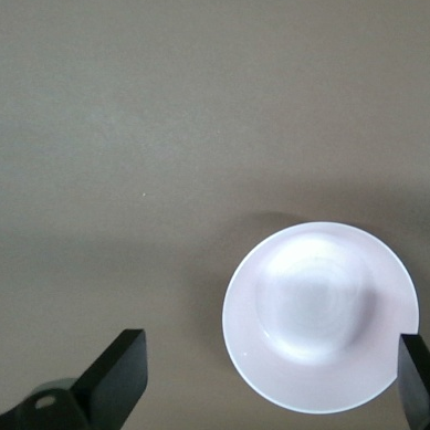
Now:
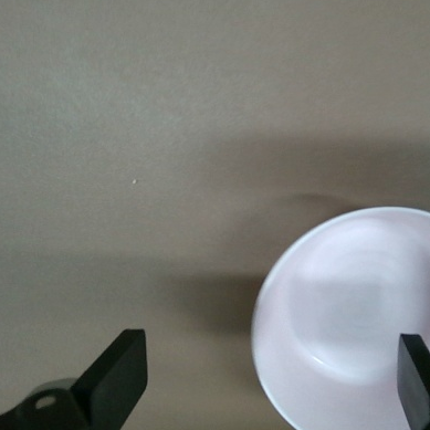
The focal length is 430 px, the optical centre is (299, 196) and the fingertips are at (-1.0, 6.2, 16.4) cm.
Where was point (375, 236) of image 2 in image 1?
[324, 246]
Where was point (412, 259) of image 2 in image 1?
[352, 267]
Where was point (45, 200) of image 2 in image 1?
[75, 204]
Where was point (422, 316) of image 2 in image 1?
[358, 315]
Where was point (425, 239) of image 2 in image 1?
[362, 252]
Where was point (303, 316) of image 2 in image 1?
[265, 306]
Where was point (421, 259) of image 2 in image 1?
[359, 268]
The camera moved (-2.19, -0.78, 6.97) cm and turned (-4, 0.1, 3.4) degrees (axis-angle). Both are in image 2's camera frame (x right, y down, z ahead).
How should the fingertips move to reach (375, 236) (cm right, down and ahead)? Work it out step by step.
Match in image 1: (324, 246)
Lens distortion: small
Corrected for the turn = (324, 246) rotated by (4, -0.1, -3.4) degrees = (325, 214)
Shift in x = 325 - 375 = -50 px
Pixels from centre = 325 - 299 = 26 px
Depth = (focal length × move right - pixels from centre × move ahead) / shift = (430 × (-2.19) - 26 × 6.97) / (-50) = (-941.7 - 181.22) / (-50) = -1122.92 / (-50) = 22.5 cm
Right of the camera = (x - centre x) × depth / focal length = (375 - 299) × 22.5 / 430 = 4.0 cm
Down from the camera = (y - centre y) × depth / focal length = (236 - 196) × 22.5 / 430 = 2.1 cm
From the fingertips = (right, down, depth) - fingertips = (4.0, 2.1, 22.5) - (-1.0, 6.2, 16.4) = (5.0, -4.1, 6.1) cm
If I closed now, would that point be between the fingertips? no
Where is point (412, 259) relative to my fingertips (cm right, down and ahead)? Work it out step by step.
Match in image 1: (352, 267)
Lens distortion: small
Corrected for the turn = (352, 267) rotated by (4, -0.1, -3.4) degrees = (354, 233)
Shift in x = 354 - 412 = -58 px
Pixels from centre = 354 - 299 = 55 px
Depth = (focal length × move right - pixels from centre × move ahead) / shift = (430 × (-2.19) - 55 × 6.97) / (-58) = (-941.7 - 383.35) / (-58) = -1325.05 / (-58) = 22.8 cm
Right of the camera = (x - centre x) × depth / focal length = (412 - 299) × 22.8 / 430 = 6.0 cm
Down from the camera = (y - centre y) × depth / focal length = (259 - 196) × 22.8 / 430 = 3.3 cm
From the fingertips = (right, down, depth) - fingertips = (6.0, 3.3, 22.8) - (-1.0, 6.2, 16.4) = (7.0, -2.9, 6.4) cm
If I closed now, would that point be between the fingertips? no
